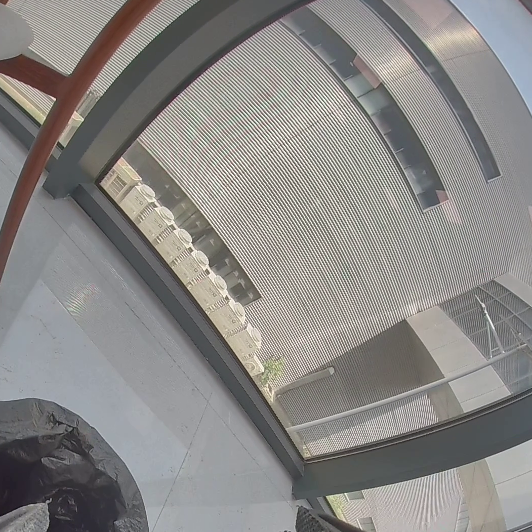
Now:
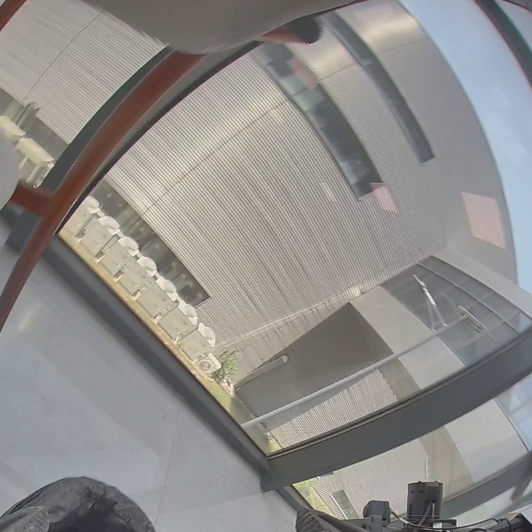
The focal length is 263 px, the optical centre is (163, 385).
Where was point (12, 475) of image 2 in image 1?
hidden
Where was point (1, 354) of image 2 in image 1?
[14, 287]
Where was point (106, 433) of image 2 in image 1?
[121, 396]
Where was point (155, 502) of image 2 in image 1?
[167, 487]
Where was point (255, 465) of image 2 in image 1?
[290, 469]
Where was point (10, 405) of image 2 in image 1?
[11, 340]
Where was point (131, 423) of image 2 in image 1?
[154, 391]
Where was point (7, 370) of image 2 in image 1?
[17, 304]
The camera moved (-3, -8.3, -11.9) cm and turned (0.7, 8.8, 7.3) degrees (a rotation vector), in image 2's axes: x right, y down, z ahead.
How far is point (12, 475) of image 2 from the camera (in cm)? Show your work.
In image 1: hidden, so can't triangulate
Depth by eye ≈ 47.1 cm
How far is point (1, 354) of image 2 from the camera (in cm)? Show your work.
In image 1: (14, 287)
Lens distortion: too large to triangulate
Depth by eye ≈ 56.1 cm
